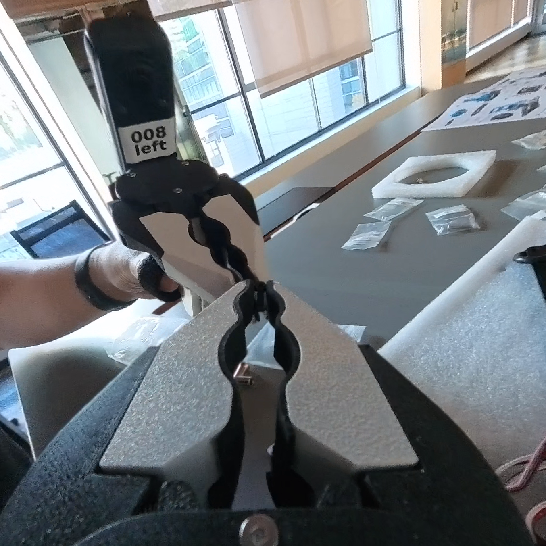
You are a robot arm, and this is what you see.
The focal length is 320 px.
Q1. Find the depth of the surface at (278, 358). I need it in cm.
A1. Looks like 10.8 cm.

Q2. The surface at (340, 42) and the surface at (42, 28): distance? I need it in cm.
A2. I get 370.1 cm.

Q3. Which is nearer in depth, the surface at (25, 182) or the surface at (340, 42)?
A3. I'd say the surface at (25, 182).

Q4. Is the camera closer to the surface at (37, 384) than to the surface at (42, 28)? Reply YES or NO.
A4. YES

